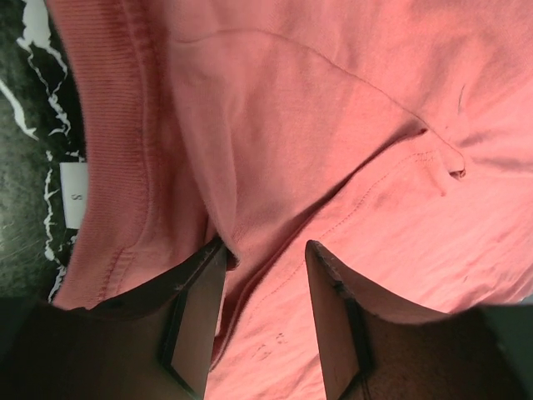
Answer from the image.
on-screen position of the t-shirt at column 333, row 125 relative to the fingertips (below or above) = above
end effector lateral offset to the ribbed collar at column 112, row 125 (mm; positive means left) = +49
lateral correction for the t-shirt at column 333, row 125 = right
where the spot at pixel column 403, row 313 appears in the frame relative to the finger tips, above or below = below
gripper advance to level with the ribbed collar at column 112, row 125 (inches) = 0.2
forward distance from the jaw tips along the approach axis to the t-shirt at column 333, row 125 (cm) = 4.3
